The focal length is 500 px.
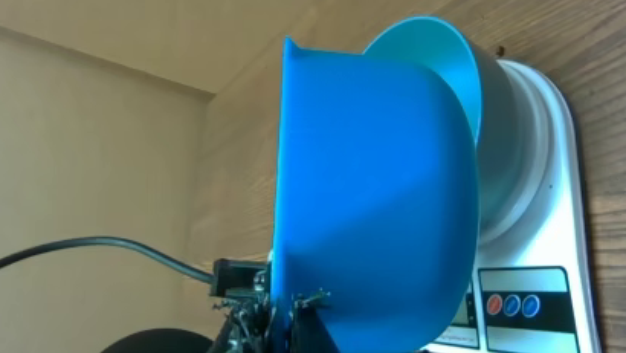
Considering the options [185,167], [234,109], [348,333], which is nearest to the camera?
[348,333]

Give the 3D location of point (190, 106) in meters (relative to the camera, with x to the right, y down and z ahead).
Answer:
(-0.265, -0.152, 1.051)

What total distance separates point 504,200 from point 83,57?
880 millimetres

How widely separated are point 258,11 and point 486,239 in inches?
21.62

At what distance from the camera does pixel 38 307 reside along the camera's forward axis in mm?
844

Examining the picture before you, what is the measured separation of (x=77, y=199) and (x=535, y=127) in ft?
2.711

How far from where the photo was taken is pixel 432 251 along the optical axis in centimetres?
10.5

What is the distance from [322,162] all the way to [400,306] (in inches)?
1.33

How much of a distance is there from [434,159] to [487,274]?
27.5 centimetres

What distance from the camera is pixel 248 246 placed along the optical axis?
30.14 inches

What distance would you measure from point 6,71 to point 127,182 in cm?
29.8

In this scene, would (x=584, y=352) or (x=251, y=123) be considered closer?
(x=584, y=352)

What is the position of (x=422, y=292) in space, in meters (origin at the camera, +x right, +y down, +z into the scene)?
(0.022, 0.024, 0.105)

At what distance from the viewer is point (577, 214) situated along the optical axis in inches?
12.31

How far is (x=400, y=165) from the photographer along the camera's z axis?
105 mm

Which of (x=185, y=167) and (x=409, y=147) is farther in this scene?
(x=185, y=167)

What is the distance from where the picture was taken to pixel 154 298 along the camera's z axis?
3.151ft

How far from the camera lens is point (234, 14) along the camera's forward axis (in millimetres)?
774

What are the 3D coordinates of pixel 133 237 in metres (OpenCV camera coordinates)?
(-0.349, 0.118, 0.954)

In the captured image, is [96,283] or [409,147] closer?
[409,147]

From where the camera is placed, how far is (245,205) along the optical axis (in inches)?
31.84

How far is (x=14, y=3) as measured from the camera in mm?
768

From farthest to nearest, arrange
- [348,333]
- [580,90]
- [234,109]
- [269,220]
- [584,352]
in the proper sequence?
[234,109]
[269,220]
[580,90]
[584,352]
[348,333]
